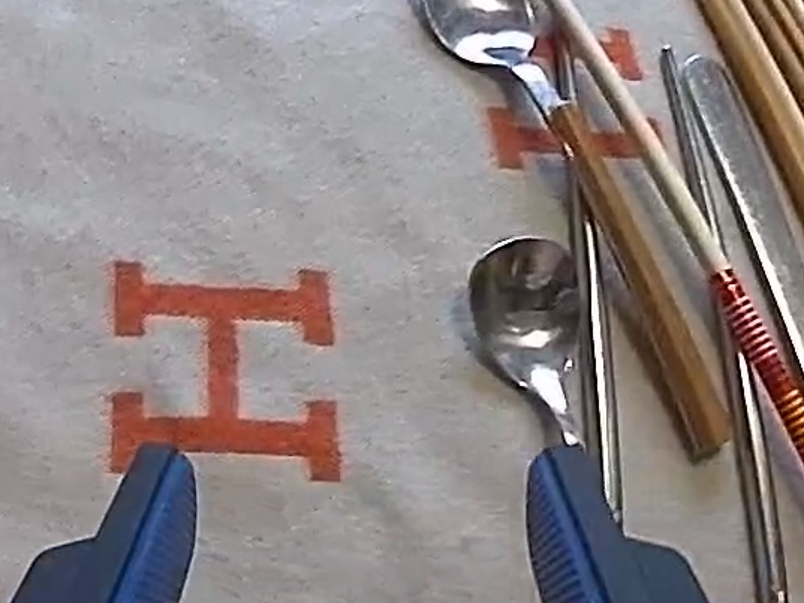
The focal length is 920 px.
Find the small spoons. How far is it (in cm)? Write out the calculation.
Position in the image: (529, 305)
Edges: (524, 238), (524, 397)
Size in pixels = 397 - 238 = 159 px
Real size ≈ 3.3 cm
Distance = focal length * real size / size in pixels = 920 * 3.3 / 159 = 19.1 cm
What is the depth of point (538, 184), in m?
0.213
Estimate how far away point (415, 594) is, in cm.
16.9
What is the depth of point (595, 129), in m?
0.223
